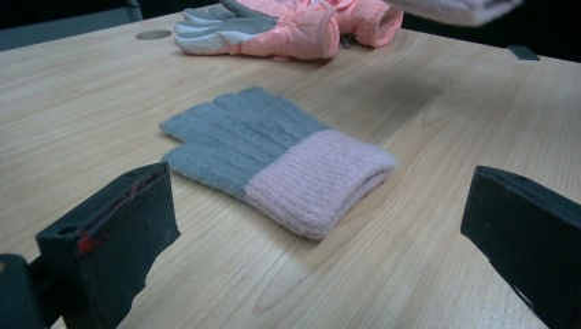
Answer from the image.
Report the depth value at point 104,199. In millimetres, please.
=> approx. 66 mm
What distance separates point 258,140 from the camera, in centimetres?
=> approx. 20.4 cm
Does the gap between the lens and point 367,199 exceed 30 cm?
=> nope
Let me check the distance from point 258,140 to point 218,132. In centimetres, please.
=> approx. 3.1 cm
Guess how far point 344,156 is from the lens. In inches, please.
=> approx. 6.8 in
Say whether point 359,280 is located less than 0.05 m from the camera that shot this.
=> nope
